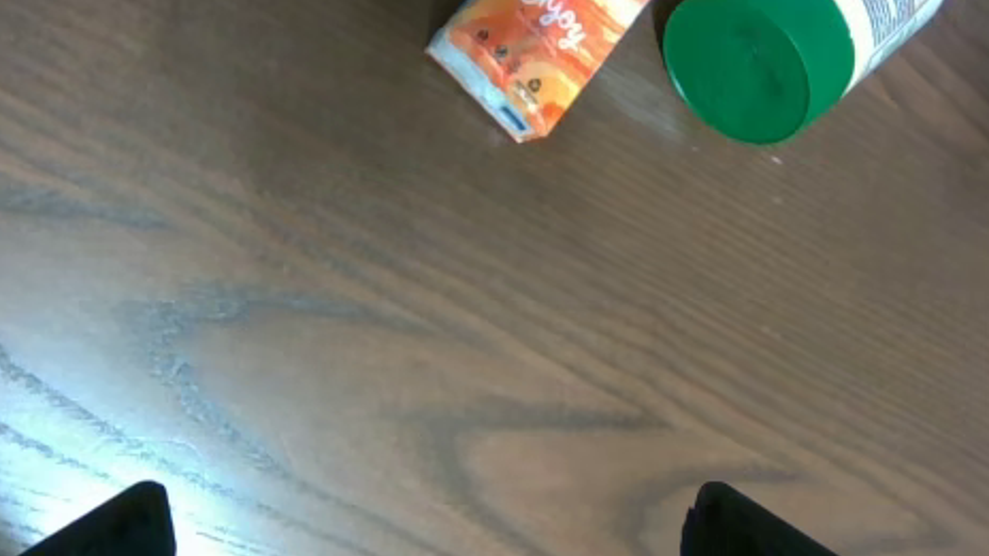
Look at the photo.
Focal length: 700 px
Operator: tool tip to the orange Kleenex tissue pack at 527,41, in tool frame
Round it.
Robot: right 0.04m, up 0.04m, forward 0.18m
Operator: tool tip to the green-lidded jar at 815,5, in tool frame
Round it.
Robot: right 0.13m, up 0.05m, forward 0.18m
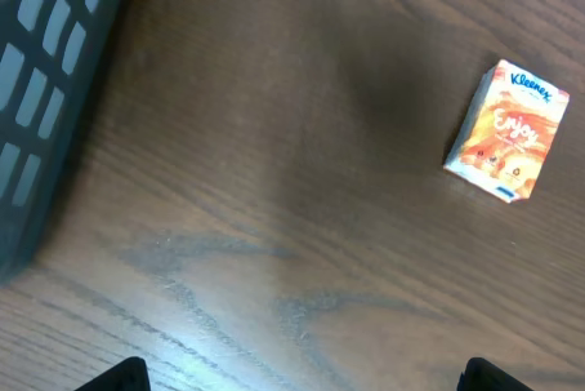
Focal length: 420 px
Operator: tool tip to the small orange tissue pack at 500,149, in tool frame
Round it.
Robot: right 0.12m, up 0.01m, forward 0.17m
